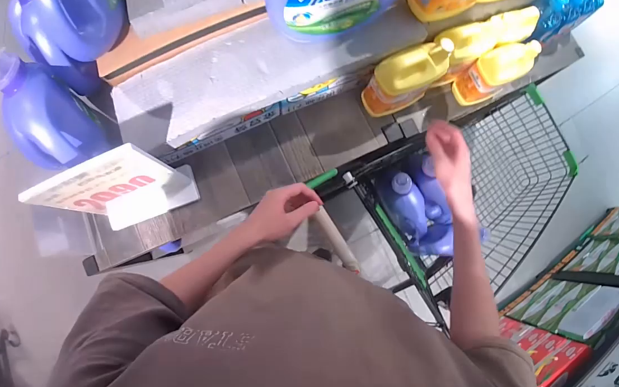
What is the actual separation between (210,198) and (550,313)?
54.38 inches

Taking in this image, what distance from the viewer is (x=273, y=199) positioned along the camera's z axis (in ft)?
1.752

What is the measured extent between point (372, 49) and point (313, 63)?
0.353ft

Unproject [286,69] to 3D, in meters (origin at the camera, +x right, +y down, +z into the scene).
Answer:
(-0.039, -0.197, 0.526)

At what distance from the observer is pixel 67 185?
0.406 m

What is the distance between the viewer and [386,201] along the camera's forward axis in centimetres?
101.3

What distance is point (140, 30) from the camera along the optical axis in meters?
0.468

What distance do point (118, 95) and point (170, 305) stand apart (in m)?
0.355

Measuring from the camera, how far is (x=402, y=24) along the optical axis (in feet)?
1.811

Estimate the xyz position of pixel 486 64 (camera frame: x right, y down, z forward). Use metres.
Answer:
(0.347, -0.248, 0.577)

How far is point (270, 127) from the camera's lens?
73.3 cm

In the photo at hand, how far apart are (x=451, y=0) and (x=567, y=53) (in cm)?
67.4

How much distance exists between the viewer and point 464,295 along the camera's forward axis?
0.455 meters

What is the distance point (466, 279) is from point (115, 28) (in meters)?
0.666

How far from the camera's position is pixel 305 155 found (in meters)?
0.726

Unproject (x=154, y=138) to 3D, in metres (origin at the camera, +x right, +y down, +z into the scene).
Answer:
(-0.249, -0.084, 0.509)

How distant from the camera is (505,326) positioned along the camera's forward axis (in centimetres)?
129.5

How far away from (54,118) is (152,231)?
1.139 feet
